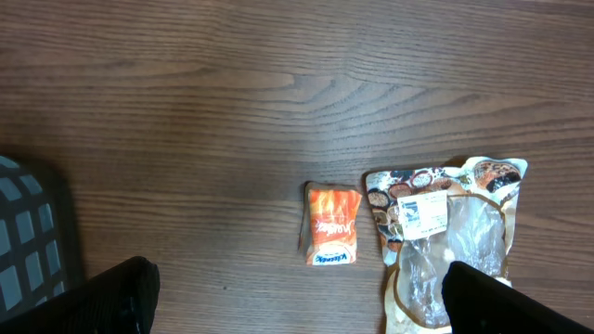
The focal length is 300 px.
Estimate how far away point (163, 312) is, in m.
0.31
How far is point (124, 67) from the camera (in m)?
0.28
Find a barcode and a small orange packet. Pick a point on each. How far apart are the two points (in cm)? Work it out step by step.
Barcode: pixel (411, 208), depth ≈ 28.5 cm
Small orange packet: pixel (332, 200), depth ≈ 27.7 cm
Offset in the image plane ≈ 7.6 cm
Depth offset = 28.5 − 27.7 = 0.8 cm
Total distance = √(offset in the image plane² + depth offset²) = √(7.6² + 0.8²) = 7.6 cm
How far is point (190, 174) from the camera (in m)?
0.29
